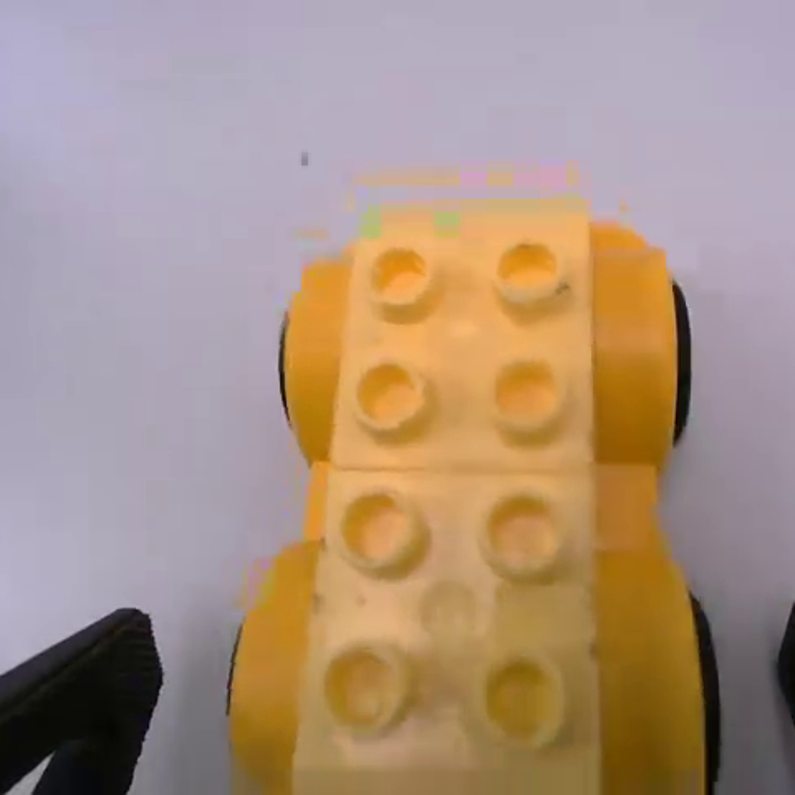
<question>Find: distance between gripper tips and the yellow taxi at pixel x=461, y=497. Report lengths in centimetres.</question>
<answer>The yellow taxi at pixel x=461, y=497 is 3.4 centimetres away.</answer>
